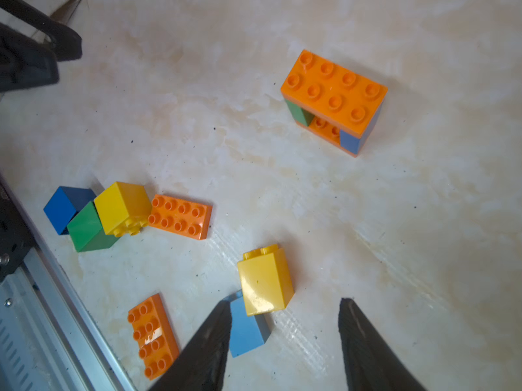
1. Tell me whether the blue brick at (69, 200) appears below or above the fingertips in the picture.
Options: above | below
above
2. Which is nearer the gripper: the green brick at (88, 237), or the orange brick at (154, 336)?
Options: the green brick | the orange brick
the orange brick
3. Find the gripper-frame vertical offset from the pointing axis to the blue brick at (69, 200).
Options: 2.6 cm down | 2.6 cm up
2.6 cm down
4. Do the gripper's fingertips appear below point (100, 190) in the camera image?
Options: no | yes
yes
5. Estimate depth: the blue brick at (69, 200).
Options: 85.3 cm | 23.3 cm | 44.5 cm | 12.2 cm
23.3 cm
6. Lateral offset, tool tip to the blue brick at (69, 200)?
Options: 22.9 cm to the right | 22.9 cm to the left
22.9 cm to the left
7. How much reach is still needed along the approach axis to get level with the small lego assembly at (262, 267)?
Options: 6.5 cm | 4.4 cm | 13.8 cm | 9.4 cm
6.5 cm
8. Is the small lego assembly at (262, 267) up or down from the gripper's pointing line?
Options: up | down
down
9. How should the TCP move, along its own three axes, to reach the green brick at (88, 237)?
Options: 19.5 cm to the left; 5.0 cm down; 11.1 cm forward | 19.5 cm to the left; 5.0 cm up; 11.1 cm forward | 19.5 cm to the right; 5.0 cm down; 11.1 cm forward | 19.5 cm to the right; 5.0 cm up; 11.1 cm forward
19.5 cm to the left; 5.0 cm down; 11.1 cm forward
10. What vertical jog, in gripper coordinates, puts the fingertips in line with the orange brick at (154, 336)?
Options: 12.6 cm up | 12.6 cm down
12.6 cm down
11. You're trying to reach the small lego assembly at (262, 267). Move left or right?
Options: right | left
left
